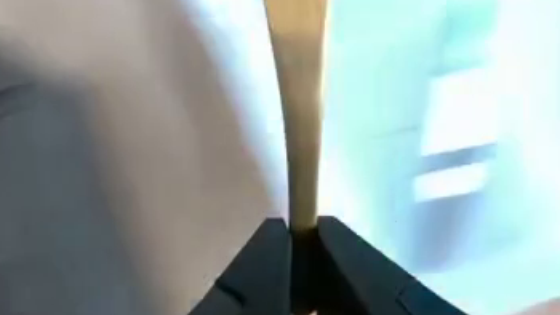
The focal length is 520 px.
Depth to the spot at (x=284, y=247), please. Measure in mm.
88 millimetres
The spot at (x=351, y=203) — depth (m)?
0.275 metres
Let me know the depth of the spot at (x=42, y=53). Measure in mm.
264 millimetres
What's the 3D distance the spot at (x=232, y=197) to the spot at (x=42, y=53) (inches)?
4.9 inches
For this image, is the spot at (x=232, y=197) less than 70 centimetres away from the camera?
yep
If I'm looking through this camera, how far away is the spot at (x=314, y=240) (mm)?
93 millimetres
